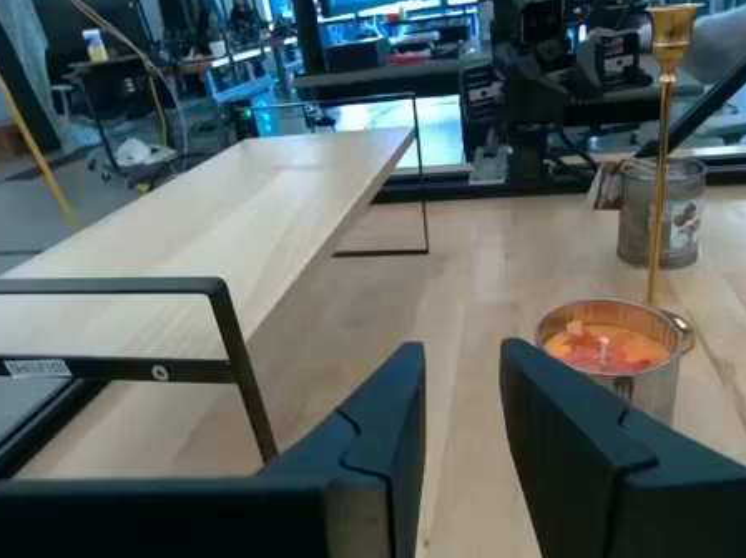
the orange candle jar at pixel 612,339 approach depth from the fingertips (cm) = 18
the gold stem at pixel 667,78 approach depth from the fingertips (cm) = 28
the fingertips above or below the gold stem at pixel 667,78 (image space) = below
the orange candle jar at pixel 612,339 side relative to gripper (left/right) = right
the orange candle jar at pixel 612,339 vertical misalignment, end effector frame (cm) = down: 9
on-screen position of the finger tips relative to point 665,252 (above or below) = below
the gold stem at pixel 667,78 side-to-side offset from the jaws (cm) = right: 16
